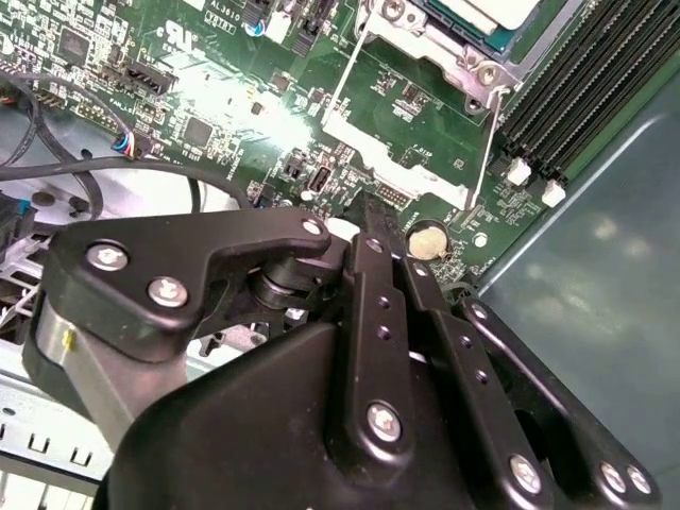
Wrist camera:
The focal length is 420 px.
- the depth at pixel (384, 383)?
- ~7.3 cm
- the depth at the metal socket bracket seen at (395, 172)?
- ~19.7 cm
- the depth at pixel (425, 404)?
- ~8.5 cm
